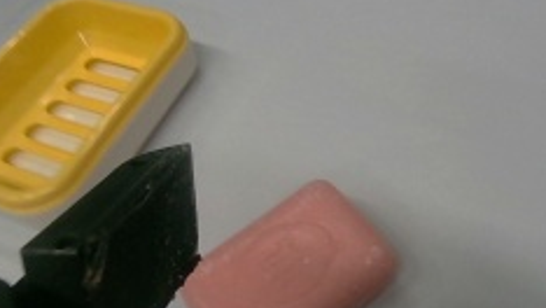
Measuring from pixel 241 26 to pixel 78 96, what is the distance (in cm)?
10.5

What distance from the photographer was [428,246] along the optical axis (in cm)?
22.4

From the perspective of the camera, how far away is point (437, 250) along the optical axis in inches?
8.72

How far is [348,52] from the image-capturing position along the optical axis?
0.301m

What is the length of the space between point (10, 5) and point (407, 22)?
0.275m

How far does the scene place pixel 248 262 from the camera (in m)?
0.203

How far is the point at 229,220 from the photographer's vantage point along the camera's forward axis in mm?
250

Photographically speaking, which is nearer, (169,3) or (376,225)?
(376,225)

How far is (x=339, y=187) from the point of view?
0.818 feet

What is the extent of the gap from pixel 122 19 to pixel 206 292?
0.178 meters

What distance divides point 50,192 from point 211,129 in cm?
8.6

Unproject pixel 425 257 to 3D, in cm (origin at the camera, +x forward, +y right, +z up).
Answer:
(22.1, 6.9, -4.7)

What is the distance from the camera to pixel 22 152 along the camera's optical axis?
0.283m

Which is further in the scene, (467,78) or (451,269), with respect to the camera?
(467,78)

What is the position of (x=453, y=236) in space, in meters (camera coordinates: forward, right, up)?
(0.224, 0.083, -0.038)

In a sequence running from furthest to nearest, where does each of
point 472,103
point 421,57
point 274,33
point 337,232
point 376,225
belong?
point 274,33
point 421,57
point 472,103
point 376,225
point 337,232

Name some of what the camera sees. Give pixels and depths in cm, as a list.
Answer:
- soap (290,281): 19.5 cm

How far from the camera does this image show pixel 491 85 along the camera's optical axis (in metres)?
0.269
